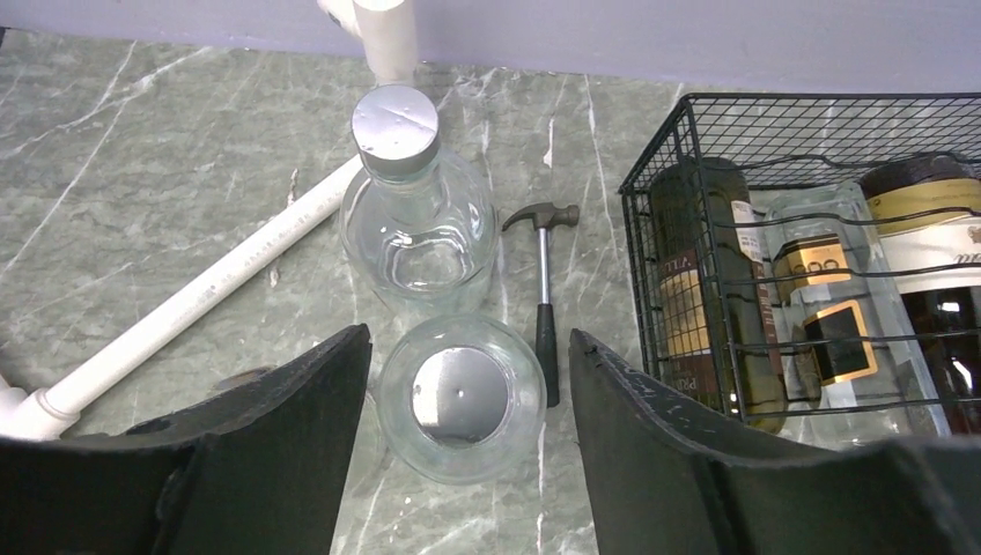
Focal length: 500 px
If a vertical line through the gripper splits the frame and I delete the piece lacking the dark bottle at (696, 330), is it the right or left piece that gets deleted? Left.
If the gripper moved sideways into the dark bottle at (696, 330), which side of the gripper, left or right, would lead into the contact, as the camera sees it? Right.
